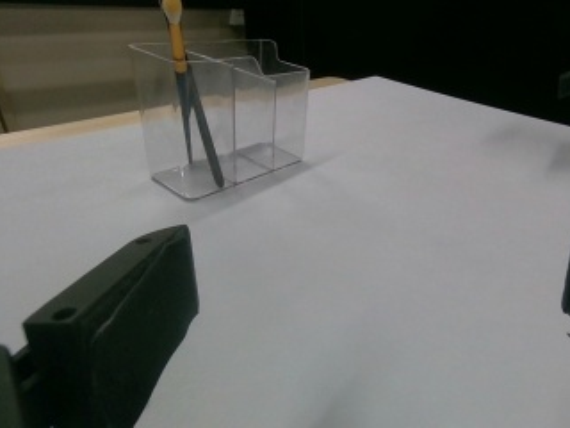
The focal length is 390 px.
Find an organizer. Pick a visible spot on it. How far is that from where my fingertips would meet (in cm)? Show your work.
Where the fingertips would meet: at (373, 239), depth: about 11.4 cm
Organizer: at (250, 84), depth: about 28.7 cm
Forward = object depth - fingertip depth = 28.7 - 11.4 = 17.3 cm
Right of the fingertips: about -7.7 cm
Down from the fingertips: about -10.4 cm
Straight-line distance = sqrt(forward^2 + right^2 + down^2) = sqrt(17.3^2 + (-7.7)^2 + (-10.4)^2) = 21.6 cm
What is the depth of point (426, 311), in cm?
22.2
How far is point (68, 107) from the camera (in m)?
1.346
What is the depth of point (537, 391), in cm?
18.5
